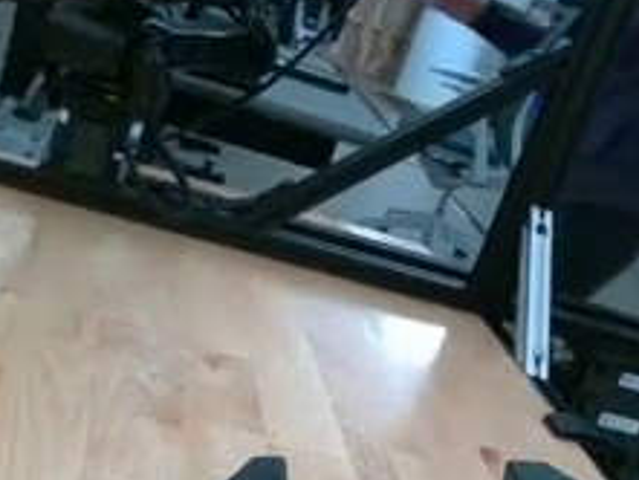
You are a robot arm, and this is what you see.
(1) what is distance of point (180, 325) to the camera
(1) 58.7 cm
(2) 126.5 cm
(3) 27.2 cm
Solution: 1
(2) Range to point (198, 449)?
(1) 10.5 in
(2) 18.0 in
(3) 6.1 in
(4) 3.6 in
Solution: 2
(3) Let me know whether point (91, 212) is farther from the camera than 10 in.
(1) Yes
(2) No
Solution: 1
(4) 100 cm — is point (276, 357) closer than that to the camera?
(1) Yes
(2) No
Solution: 1
